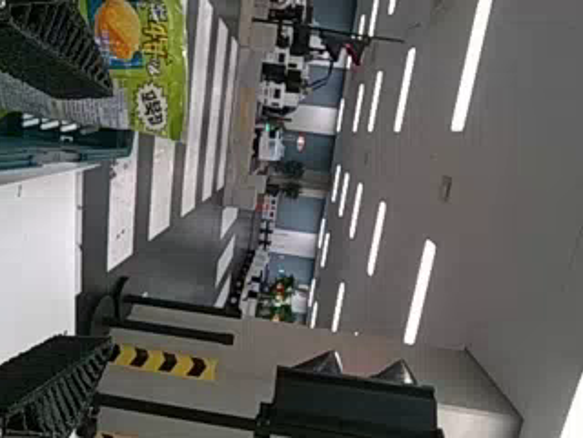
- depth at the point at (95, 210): 225.1cm
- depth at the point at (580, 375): 210.5cm
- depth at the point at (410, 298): 469.8cm
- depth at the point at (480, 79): 374.2cm
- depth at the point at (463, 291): 346.1cm
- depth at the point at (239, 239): 1014.7cm
